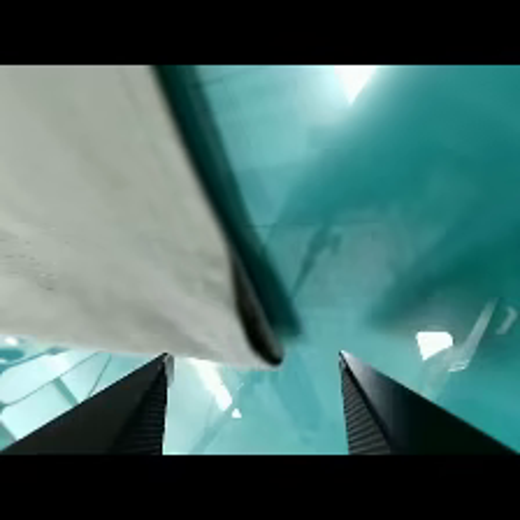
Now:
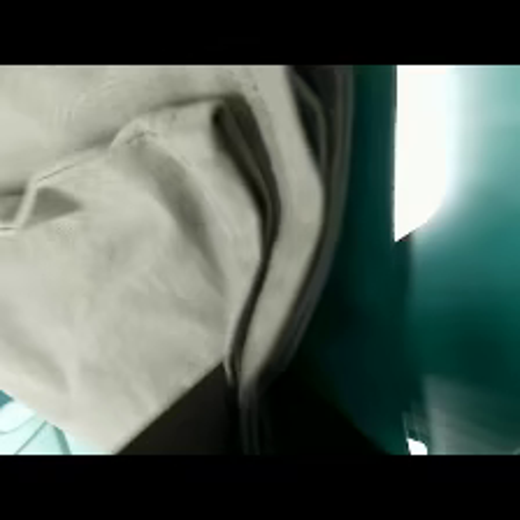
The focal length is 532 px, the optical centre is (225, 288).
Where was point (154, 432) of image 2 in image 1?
on the gripper
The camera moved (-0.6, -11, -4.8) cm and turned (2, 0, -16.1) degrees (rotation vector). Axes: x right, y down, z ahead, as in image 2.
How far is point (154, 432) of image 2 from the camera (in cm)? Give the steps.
In image 1: it moves with the camera, so can't triangulate
Depth ≈ 11.3 cm
